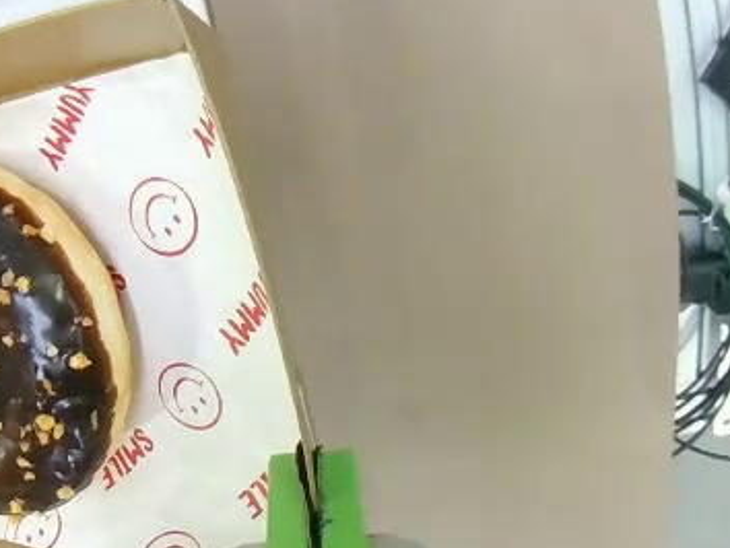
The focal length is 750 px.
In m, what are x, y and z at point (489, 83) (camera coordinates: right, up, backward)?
(0.071, 0.105, -0.402)

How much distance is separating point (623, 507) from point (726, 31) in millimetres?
380

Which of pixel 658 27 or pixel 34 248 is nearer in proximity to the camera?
pixel 34 248

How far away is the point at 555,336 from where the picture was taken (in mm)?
464

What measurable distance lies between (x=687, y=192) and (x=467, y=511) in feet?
1.003

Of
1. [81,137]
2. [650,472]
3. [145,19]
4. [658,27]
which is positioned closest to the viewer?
[145,19]

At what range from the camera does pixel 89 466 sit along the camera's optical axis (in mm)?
150

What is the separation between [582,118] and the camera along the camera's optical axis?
41.3cm

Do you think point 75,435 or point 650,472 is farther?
point 650,472

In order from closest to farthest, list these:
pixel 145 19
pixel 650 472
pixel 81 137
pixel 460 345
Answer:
pixel 145 19
pixel 81 137
pixel 460 345
pixel 650 472

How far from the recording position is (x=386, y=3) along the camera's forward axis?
0.382m

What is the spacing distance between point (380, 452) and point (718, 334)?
0.332 metres

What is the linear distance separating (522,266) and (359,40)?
0.164 metres

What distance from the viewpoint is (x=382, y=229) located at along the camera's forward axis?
16.89 inches

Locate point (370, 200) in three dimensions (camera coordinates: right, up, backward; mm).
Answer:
(3, 41, -422)

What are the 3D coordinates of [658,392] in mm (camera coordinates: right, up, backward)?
(205, -80, -487)

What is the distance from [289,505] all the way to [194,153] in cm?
7.1

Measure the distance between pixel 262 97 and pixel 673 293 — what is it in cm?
28.4

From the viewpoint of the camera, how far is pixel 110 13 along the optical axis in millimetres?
122

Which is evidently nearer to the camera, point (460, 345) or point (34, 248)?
point (34, 248)

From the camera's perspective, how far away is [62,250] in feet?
0.455

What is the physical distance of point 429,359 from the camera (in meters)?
0.464

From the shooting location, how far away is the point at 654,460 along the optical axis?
0.509 meters
